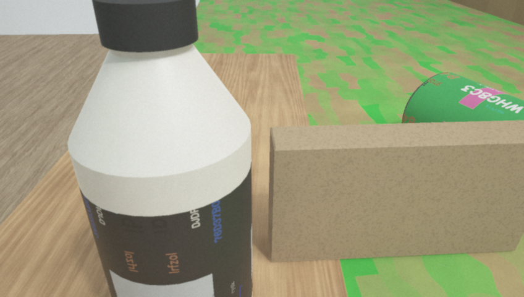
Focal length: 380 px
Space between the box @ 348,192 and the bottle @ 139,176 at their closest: 0.020 m
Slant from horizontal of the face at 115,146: 57°
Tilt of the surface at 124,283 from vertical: 0°
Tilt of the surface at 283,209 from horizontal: 90°
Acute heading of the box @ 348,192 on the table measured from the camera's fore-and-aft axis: 86°
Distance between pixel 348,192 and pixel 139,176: 0.116 m
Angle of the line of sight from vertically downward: 60°
